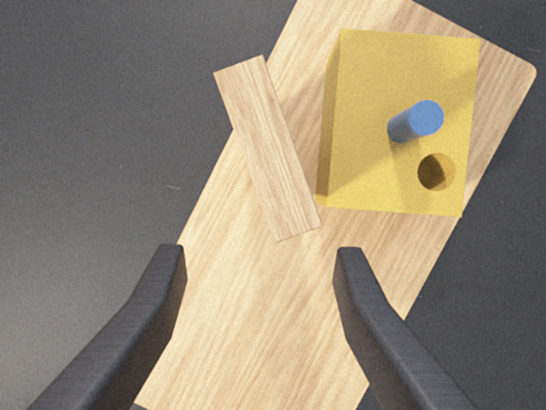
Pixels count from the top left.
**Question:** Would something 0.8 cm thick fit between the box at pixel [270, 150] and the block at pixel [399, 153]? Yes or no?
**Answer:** yes

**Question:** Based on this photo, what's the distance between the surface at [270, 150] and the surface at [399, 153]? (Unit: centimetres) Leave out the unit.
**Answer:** 13.9

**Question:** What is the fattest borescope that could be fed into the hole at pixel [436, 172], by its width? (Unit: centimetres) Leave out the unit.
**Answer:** 3.0

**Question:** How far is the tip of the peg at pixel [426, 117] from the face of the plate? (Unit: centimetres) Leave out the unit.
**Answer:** 4.3

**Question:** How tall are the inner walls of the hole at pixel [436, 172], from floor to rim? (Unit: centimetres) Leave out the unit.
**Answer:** 4.3

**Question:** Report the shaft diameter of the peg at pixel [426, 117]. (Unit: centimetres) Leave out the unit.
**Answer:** 2.2

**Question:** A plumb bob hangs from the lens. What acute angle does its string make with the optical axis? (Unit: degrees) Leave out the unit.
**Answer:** 3

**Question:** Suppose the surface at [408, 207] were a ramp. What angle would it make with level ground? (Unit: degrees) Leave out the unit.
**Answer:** 0

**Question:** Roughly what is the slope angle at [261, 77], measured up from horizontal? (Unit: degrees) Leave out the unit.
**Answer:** 0

